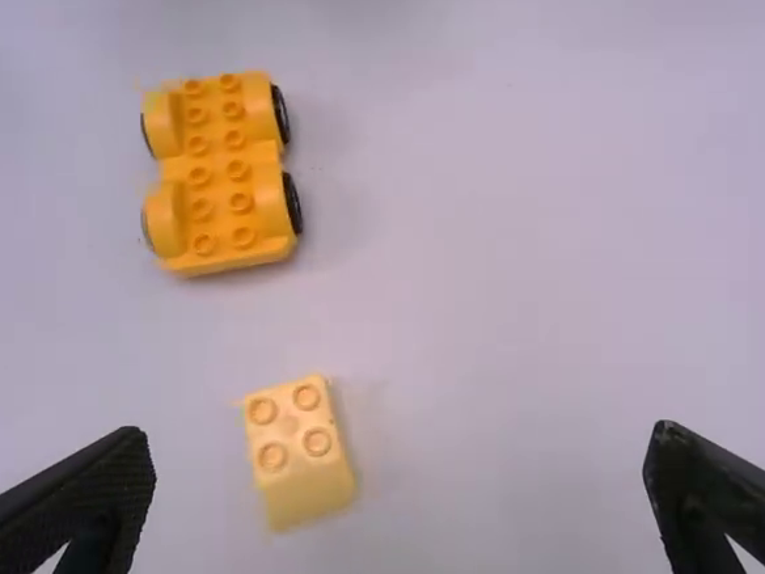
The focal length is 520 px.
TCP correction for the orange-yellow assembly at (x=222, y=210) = Left by 7.2 cm, then up by 0.1 cm.
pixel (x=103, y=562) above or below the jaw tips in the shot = Below.
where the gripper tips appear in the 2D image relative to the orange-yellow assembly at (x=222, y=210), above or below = Below.
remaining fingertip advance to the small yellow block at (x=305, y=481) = 5.2 cm.
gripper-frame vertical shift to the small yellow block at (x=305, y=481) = Down by 6.7 cm.
